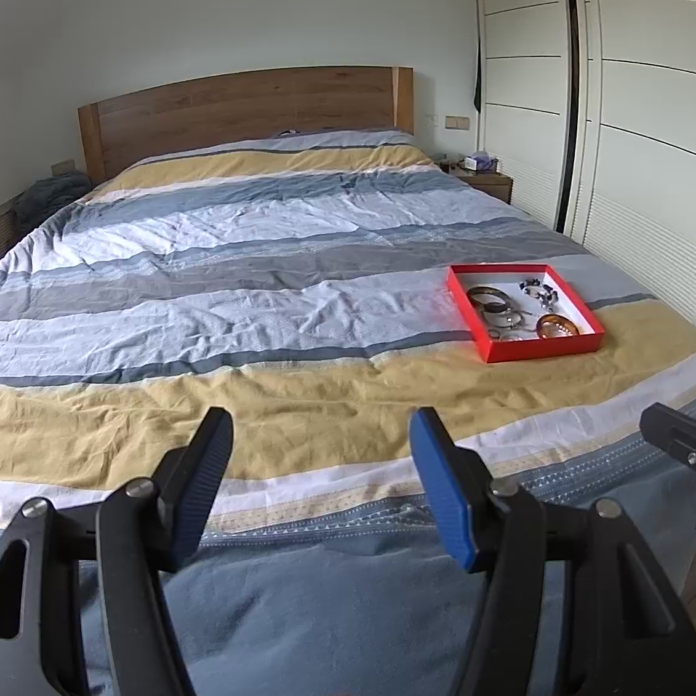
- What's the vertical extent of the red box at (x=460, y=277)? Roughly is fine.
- 4 centimetres
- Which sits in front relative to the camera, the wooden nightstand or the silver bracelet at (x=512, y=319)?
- The silver bracelet
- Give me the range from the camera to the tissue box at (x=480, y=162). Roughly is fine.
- 192 centimetres
